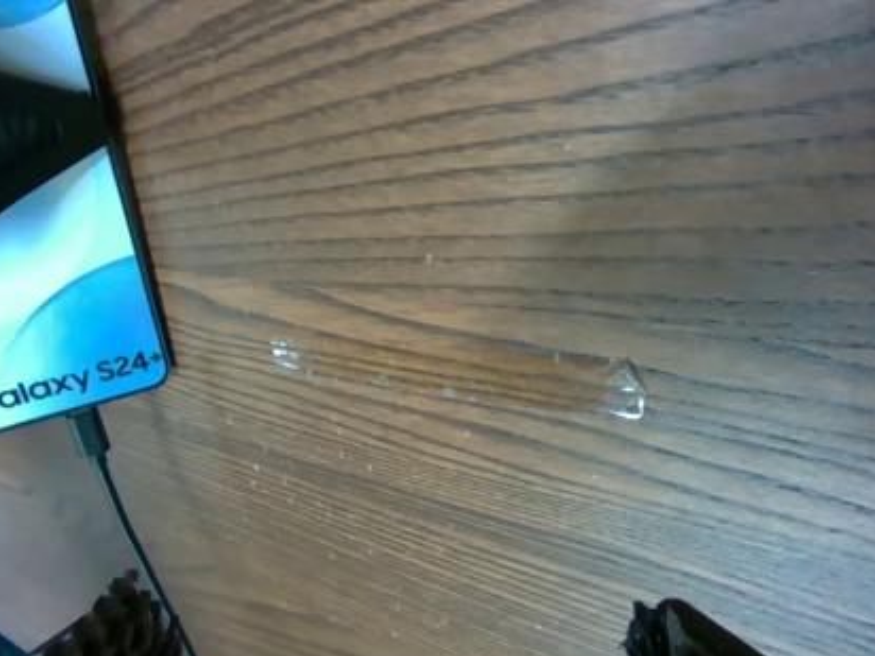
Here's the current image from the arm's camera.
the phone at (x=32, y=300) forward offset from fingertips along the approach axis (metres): 0.169
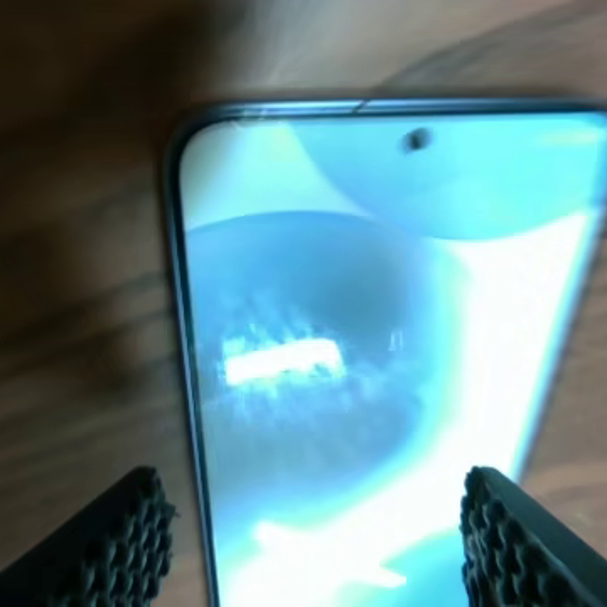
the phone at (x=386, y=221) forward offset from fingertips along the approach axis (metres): 0.023
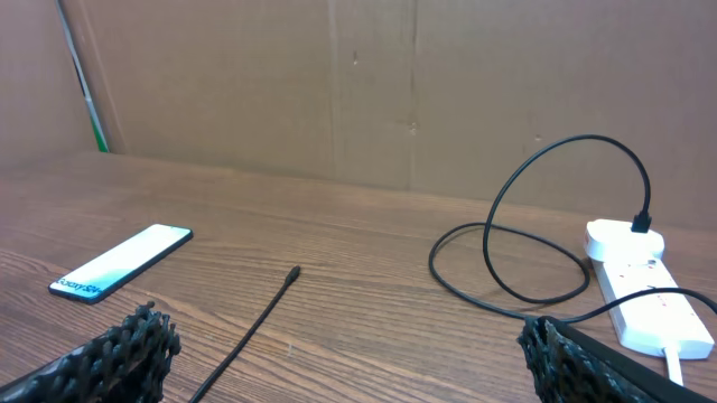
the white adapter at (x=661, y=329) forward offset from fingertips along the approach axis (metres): 0.165
